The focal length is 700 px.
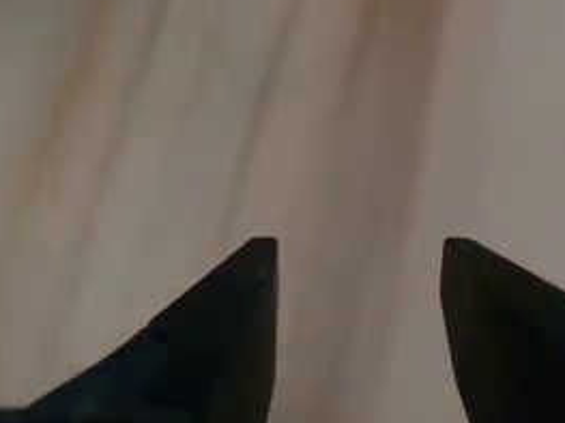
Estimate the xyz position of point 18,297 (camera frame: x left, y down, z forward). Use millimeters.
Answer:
(68, 22, 185)

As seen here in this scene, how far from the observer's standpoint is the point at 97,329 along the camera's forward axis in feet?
0.601

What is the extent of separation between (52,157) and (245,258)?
0.120 meters

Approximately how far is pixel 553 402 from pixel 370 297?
117 mm

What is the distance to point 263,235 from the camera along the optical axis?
194 millimetres

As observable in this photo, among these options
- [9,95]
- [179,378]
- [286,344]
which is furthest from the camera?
[9,95]

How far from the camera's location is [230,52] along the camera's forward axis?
0.699 feet

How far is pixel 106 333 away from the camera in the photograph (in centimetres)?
18.3

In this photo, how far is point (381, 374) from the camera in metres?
0.182

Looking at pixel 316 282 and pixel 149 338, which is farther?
pixel 316 282

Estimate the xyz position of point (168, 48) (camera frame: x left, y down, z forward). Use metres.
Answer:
(0.035, -0.050, 0.213)

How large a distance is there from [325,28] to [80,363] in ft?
0.399

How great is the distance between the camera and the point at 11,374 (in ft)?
0.585

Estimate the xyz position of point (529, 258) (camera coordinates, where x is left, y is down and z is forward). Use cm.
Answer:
(-7.0, 1.3, 19.5)

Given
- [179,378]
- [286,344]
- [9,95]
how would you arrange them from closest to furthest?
[179,378], [286,344], [9,95]

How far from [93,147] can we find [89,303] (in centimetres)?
4.5

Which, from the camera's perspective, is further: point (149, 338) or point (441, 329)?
point (441, 329)

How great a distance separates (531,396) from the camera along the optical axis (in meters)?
0.077

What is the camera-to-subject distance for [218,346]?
71 millimetres

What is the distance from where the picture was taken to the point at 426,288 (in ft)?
0.625

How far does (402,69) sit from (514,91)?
0.036 metres

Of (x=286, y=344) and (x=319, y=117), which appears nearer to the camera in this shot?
(x=286, y=344)

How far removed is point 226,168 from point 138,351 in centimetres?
13.3
